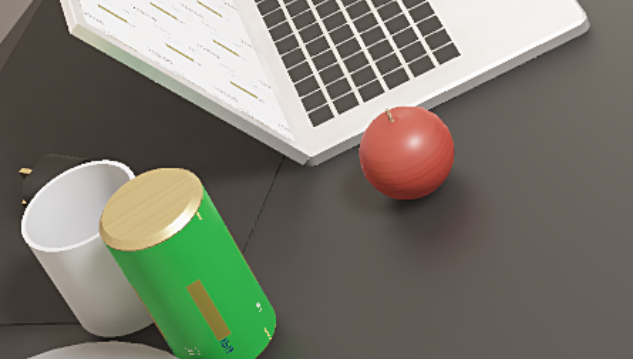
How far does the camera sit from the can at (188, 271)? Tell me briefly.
Roughly 1.10 m from the viewpoint.
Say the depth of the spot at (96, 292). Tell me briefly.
Roughly 1.20 m.
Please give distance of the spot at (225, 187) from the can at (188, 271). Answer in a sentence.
I'd say 0.20 m.
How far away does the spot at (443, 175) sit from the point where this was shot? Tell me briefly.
About 1.19 m from the camera.
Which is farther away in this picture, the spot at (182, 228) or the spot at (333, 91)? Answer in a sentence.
The spot at (333, 91) is the more distant one.
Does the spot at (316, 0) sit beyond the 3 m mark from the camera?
nope
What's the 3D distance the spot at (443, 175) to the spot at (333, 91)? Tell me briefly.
Looks like 0.14 m.
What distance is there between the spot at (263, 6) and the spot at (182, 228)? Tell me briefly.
0.36 m or so.
